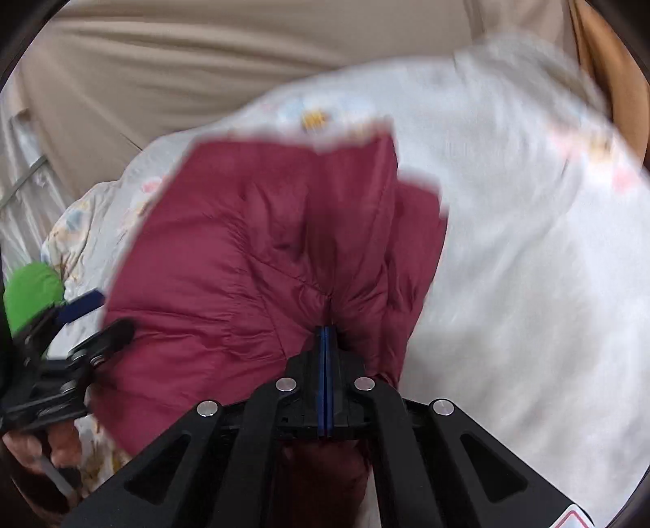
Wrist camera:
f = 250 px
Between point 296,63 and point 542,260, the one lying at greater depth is point 296,63.
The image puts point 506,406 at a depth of 0.103 m.
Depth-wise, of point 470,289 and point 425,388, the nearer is point 425,388.
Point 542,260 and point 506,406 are 0.113 m apart.
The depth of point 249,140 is 0.168 m.
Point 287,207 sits 0.138 m from the camera.
